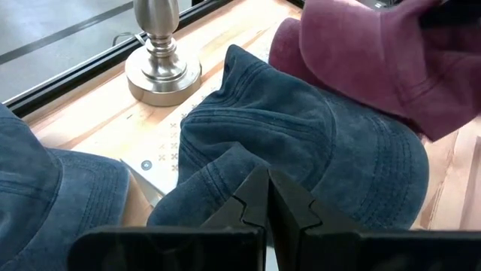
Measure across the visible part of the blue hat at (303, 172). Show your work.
Actual size ~ 20.3 cm
Endpoints: (181, 131), (418, 211)
Size in pixels = sqrt((418 - 181)**2 + (211 - 131)**2) = 250 px
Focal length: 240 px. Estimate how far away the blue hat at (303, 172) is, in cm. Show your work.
Distance from the camera = focal length * actual size / size in pixels = 240 * 20.3 / 250 = 19.5 cm
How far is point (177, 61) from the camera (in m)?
0.42
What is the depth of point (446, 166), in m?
0.46
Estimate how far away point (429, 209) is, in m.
0.40
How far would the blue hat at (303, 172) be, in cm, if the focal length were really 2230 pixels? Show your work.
Distance from the camera = focal length * actual size / size in pixels = 2230 * 20.3 / 250 = 181.1 cm
